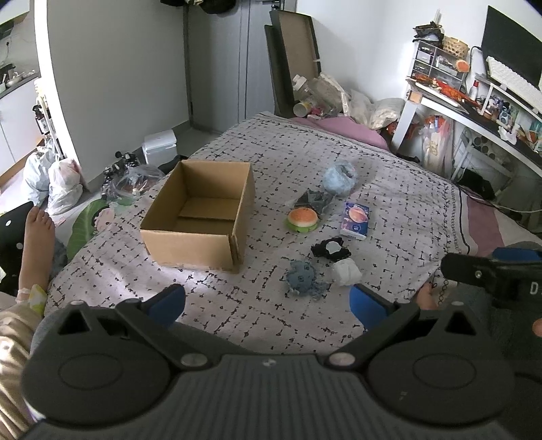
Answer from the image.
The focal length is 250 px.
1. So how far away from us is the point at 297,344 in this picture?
Roughly 324 mm
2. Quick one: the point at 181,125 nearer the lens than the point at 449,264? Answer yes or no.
No
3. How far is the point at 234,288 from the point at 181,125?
Roughly 1606 mm
